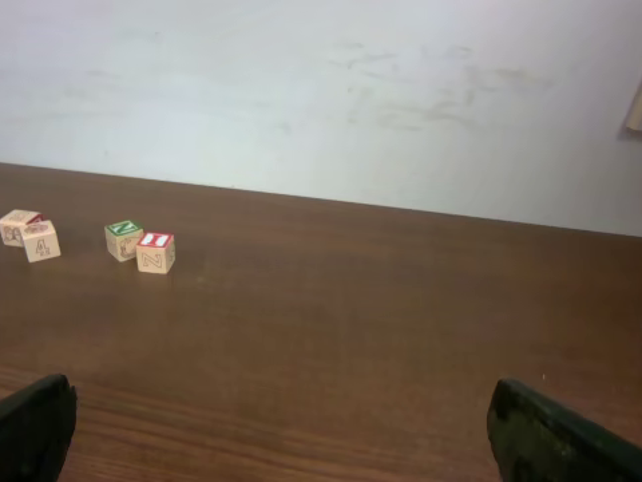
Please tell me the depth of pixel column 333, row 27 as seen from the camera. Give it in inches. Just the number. 20.8
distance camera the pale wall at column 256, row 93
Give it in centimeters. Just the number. 56.7
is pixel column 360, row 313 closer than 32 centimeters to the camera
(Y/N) N.
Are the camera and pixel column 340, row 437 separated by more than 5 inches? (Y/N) Y.
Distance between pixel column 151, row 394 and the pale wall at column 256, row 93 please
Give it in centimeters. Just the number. 40.8
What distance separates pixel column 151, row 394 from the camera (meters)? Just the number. 0.298
